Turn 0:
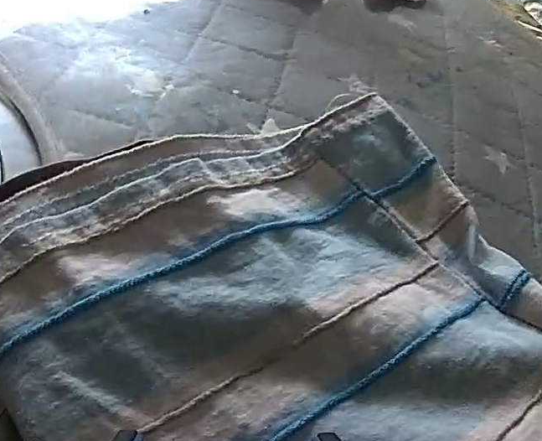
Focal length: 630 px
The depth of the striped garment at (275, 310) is 198 mm.
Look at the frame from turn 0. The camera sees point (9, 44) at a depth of 323 mm.
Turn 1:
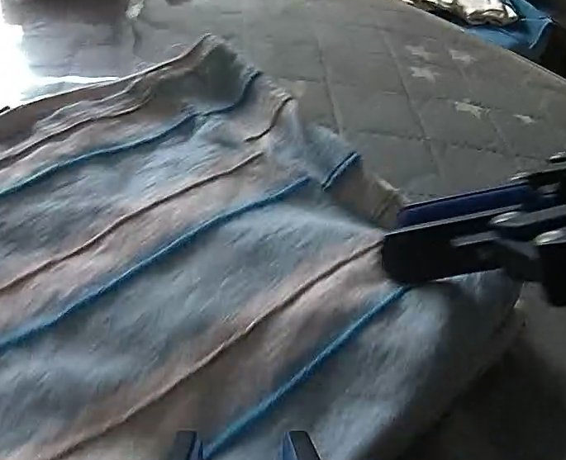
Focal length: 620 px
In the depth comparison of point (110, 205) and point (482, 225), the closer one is point (482, 225).
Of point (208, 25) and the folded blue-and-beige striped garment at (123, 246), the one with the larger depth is point (208, 25).
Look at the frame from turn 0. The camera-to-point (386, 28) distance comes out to 454 mm.
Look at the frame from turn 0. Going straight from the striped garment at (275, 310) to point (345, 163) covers 84 mm.
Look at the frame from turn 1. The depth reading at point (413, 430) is 178 mm.
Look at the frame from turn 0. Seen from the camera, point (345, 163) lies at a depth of 256 mm.
